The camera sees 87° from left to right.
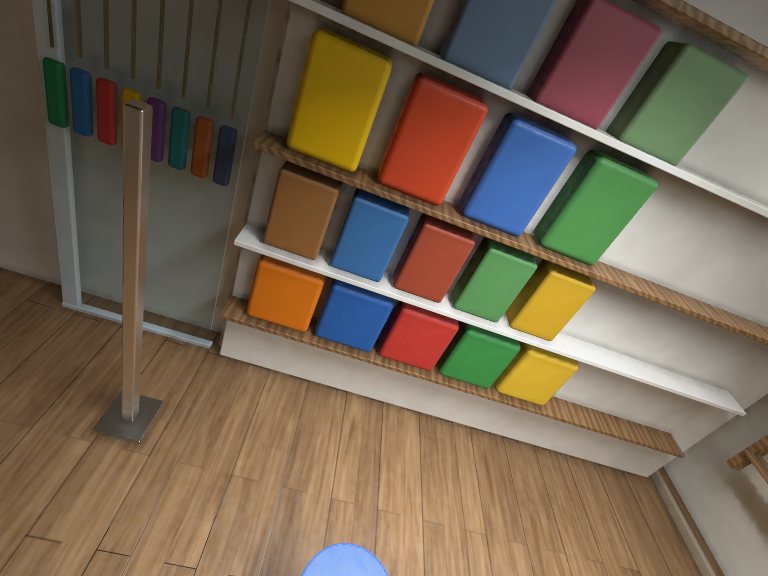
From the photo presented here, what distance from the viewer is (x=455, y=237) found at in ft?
6.361

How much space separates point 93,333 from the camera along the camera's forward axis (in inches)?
98.55

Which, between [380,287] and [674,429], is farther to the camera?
[674,429]

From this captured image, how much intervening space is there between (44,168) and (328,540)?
2525mm

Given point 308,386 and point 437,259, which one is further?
point 308,386

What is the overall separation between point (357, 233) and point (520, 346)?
124.4 cm

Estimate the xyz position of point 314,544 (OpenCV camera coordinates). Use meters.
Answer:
(-0.353, 1.302, 2.050)

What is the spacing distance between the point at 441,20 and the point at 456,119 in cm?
36.6

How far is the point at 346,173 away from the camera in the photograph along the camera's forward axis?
177.8 centimetres

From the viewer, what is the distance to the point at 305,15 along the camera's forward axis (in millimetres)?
1568

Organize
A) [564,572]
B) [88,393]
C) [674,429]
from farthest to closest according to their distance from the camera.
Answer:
[674,429], [564,572], [88,393]

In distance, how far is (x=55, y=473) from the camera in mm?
1881

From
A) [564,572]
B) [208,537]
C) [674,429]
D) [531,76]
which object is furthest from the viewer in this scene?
[674,429]

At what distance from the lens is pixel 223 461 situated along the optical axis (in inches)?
86.59

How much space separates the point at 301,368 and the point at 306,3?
2026mm

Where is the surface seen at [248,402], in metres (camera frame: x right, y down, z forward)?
(-0.849, 0.717, 2.529)

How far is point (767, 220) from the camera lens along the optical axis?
1968mm

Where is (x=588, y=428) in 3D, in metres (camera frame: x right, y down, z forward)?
(1.345, 0.924, 2.655)

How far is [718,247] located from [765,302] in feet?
1.749

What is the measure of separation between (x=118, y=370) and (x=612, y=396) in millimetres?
3140

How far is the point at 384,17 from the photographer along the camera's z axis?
1444 mm

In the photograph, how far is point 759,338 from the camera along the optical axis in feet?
7.093
